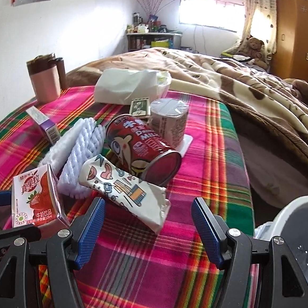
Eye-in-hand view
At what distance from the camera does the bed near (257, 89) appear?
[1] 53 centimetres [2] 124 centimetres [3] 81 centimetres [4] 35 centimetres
[1]
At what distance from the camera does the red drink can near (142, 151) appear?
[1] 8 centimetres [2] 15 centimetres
[2]
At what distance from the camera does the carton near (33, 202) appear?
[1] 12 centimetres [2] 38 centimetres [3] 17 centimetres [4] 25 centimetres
[1]
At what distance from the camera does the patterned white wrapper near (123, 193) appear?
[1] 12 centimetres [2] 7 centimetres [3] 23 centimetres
[1]
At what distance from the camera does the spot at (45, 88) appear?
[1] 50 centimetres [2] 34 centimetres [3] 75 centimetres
[2]
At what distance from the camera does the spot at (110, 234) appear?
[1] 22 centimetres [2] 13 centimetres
[2]
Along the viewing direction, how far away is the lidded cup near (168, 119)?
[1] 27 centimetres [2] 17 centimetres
[2]
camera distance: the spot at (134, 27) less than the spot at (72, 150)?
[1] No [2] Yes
[1]
